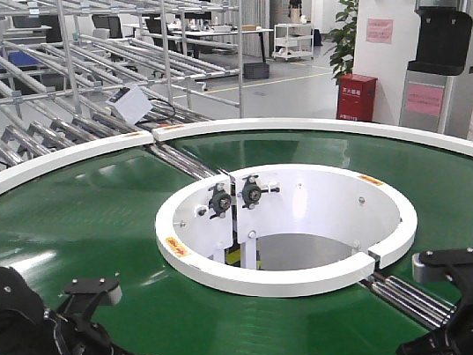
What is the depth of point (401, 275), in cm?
90.5
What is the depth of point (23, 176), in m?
1.289
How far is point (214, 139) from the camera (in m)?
1.768
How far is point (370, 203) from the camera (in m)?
1.222
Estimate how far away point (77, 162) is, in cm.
147.6
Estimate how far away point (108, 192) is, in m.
1.262
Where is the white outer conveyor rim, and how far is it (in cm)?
(0, 180), 124.1 cm
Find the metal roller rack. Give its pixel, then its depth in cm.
(71, 75), 226.3 cm
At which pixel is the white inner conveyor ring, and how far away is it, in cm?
(272, 230), 140.2 cm
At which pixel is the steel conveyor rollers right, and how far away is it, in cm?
(433, 312), 80.7 cm
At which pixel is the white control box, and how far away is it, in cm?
(130, 105), 202.3 cm
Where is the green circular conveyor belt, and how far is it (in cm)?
(461, 199), 123.8 cm
